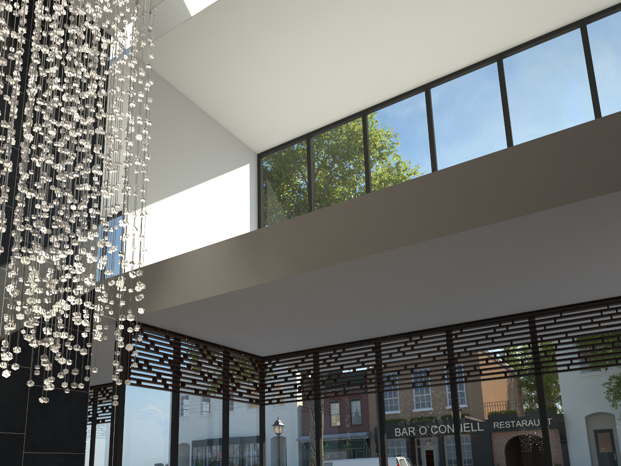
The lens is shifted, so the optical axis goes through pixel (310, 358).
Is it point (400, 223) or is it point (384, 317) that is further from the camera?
point (384, 317)

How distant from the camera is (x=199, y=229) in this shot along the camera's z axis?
6477mm

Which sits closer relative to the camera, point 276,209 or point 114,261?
point 114,261

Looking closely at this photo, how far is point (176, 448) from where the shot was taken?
559 centimetres

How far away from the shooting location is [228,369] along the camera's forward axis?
643cm

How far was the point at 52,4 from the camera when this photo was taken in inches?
200

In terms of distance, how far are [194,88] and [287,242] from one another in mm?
3476

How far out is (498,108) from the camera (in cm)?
598

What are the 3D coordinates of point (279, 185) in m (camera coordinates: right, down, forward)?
(-0.45, -2.50, 7.54)

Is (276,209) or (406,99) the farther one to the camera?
(276,209)

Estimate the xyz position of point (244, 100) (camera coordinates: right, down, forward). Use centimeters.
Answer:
(-85, -331, 671)

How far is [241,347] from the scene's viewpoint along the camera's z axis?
257 inches

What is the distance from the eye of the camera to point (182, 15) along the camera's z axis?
17.9 feet

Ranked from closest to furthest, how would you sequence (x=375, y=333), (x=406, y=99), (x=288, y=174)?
(x=375, y=333) → (x=406, y=99) → (x=288, y=174)

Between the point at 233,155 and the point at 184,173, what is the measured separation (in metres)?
1.20

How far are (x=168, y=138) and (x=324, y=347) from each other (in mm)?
3128

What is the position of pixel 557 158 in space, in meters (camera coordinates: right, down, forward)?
(1.54, -1.25, 3.26)

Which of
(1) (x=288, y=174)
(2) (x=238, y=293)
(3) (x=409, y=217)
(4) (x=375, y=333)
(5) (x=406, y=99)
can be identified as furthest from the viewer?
(1) (x=288, y=174)

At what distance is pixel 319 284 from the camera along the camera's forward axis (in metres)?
4.41

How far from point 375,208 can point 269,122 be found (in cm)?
400

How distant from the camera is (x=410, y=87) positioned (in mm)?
6560

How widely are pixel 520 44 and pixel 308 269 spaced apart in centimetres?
416

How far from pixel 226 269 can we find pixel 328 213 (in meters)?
1.07
